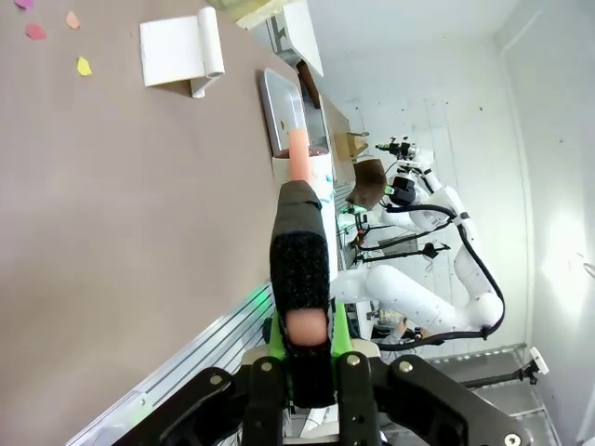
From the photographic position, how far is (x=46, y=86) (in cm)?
23.6

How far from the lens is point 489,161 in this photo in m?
3.347

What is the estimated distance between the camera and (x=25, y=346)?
20.2cm

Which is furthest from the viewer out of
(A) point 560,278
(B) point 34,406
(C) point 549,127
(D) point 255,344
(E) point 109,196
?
(A) point 560,278

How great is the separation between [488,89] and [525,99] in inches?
19.00

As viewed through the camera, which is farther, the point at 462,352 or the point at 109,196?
the point at 462,352

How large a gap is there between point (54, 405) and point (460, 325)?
1.000 metres

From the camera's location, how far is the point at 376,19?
9.509ft

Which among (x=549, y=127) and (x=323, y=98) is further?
(x=549, y=127)

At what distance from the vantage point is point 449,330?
0.923m

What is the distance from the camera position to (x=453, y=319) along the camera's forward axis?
0.928 m

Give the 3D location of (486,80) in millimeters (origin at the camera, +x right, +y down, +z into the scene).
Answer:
(2059, -1805, 3108)

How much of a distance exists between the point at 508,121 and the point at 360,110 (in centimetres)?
173.6

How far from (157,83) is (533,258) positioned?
424.7 centimetres

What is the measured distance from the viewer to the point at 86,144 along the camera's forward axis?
0.293 m

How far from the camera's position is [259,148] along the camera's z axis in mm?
743

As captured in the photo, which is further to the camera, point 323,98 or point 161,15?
point 323,98

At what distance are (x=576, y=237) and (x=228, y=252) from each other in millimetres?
3101

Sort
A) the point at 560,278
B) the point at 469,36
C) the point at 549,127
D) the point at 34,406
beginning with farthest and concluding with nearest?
the point at 469,36 → the point at 560,278 → the point at 549,127 → the point at 34,406

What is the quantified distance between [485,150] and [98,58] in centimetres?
388.4

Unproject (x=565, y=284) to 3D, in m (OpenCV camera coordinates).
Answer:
(2.584, 0.439, 2.595)

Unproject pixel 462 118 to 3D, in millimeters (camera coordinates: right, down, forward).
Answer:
(1777, -1368, 3319)

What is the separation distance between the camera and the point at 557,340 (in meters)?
2.767
